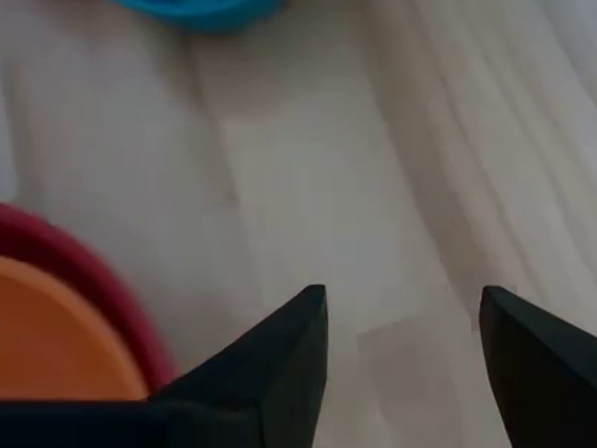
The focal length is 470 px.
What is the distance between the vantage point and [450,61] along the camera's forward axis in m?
0.330

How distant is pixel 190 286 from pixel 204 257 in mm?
20

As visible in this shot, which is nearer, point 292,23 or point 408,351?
point 408,351

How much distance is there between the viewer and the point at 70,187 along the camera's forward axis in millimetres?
339

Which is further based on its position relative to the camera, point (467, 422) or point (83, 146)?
point (83, 146)

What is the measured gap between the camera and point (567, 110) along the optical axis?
0.308 m

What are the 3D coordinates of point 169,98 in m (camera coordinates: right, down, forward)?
(-0.090, -0.089, 0.350)

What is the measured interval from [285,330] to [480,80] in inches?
11.81

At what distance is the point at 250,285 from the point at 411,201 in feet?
0.383

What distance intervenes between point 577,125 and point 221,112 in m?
0.249

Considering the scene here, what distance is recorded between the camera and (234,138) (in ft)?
1.098

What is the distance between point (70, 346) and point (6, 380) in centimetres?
5.8

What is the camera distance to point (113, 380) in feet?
0.679

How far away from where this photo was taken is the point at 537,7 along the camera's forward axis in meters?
0.333

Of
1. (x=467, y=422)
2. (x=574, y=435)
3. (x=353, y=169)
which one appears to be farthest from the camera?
(x=353, y=169)

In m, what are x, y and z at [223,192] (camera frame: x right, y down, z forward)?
(-0.049, -0.021, 0.324)

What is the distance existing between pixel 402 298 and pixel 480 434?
0.296 ft

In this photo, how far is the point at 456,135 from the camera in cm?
31.4

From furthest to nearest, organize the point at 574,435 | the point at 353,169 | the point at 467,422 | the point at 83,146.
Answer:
1. the point at 83,146
2. the point at 353,169
3. the point at 467,422
4. the point at 574,435

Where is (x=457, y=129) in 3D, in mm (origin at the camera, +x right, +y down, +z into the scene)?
(110, -65, 315)

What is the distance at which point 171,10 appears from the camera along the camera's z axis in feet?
0.947

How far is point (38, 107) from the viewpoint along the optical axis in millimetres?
360

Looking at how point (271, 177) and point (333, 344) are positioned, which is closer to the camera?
point (333, 344)
